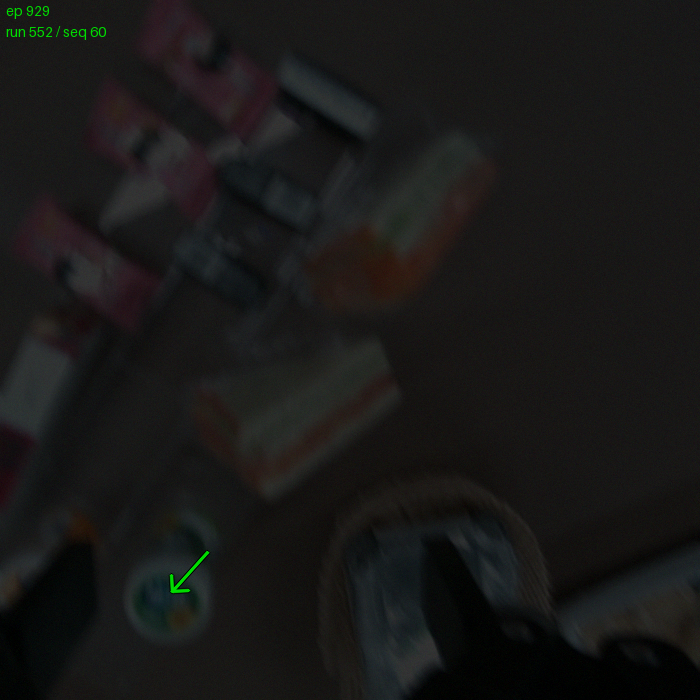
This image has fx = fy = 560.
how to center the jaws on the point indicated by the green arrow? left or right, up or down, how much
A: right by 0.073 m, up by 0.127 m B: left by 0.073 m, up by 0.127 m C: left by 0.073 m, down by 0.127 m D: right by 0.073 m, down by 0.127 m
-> C: left by 0.073 m, down by 0.127 m
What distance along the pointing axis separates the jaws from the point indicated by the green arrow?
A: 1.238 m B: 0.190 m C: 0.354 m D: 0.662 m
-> B: 0.190 m
